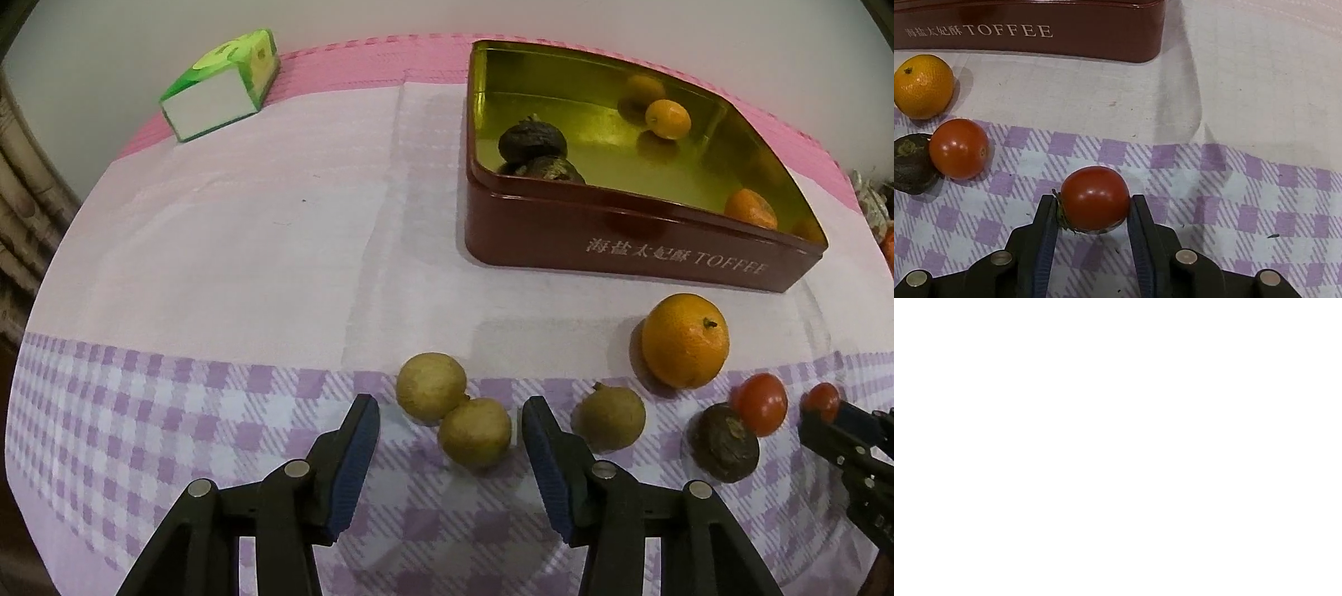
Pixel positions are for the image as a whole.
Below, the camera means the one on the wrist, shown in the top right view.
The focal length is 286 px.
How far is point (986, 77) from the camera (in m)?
0.170
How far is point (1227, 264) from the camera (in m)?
0.102
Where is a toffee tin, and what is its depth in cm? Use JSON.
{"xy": [1018, 33], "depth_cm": 15.9}
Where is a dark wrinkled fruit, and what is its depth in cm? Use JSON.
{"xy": [910, 164], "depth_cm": 12.4}
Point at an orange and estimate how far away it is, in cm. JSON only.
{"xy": [921, 86], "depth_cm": 13.9}
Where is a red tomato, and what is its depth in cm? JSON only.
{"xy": [1095, 198], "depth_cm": 10.8}
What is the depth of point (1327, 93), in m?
0.142
